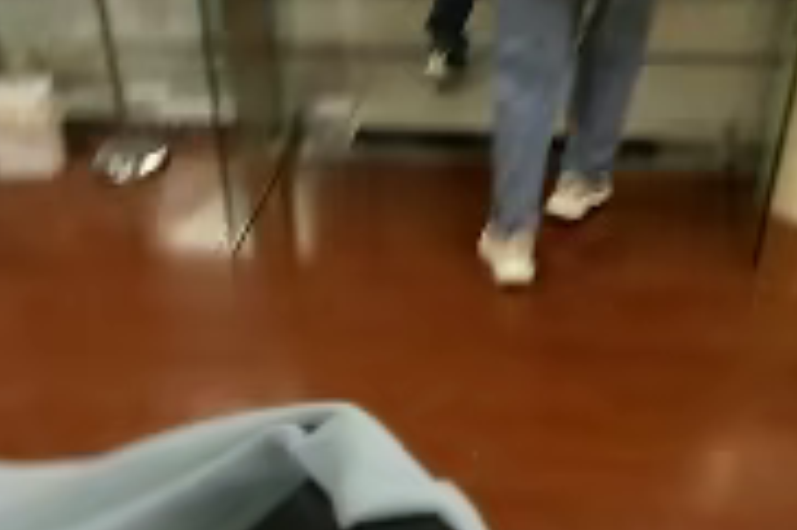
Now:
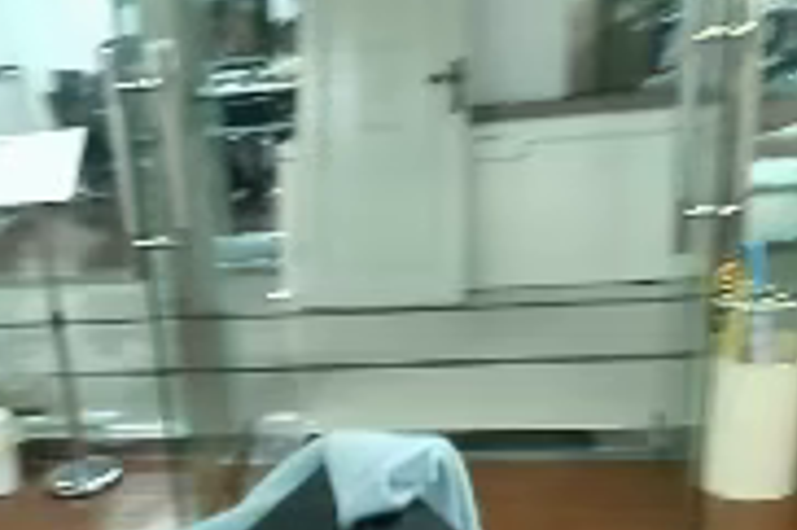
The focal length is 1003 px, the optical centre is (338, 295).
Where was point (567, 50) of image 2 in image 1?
out of view
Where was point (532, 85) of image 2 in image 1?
out of view
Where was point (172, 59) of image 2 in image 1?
out of view
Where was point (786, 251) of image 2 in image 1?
out of view
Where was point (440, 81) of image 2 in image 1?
out of view
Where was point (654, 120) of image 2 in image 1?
out of view
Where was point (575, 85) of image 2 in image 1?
out of view
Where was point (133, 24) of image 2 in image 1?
out of view
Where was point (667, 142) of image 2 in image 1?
out of view
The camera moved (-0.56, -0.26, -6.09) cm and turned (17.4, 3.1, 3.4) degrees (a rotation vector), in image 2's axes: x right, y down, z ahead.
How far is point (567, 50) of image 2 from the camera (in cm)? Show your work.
Match in image 1: out of view, so can't triangulate
Depth ≈ 138.4 cm
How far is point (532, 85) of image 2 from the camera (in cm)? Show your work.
Match in image 1: out of view, so can't triangulate
Depth ≈ 140.5 cm
